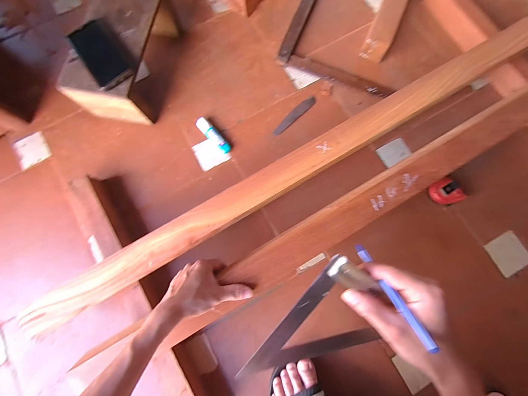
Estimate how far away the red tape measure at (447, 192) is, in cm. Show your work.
Edge pixels: (431, 199), (459, 185)
True size across the line of sight: about 6.8 cm
Size in pixels = sqrt((459 - 431)^2 + (199 - 185)^2) = 31 px
Focal length: about 230 px
Distance = focal length * true size / size in pixels = 230 * 6.8 / 31 = 50.5 cm
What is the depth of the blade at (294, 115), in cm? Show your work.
Edge pixels: (272, 134), (314, 97)
True size across the line of sight: about 13.7 cm
Size in pixels = sqrt((314 - 272)^2 + (134 - 97)^2) = 56 px
Distance = focal length * true size / size in pixels = 230 * 13.7 / 56 = 56.3 cm
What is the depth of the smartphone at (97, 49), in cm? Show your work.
Edge pixels: (84, 24), (122, 81)
True size across the line of sight: about 14.0 cm
Size in pixels = sqrt((122 - 84)^2 + (81 - 24)^2) = 69 px
Distance = focal length * true size / size in pixels = 230 * 14.0 / 69 = 46.7 cm
